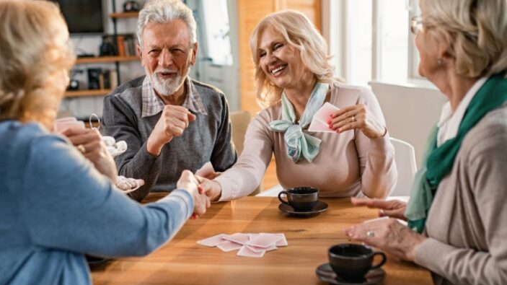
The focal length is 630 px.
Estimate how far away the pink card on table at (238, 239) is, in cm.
173.7
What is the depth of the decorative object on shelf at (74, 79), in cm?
847.7
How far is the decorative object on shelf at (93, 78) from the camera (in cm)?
846.9
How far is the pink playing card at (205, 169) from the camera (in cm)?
230.9
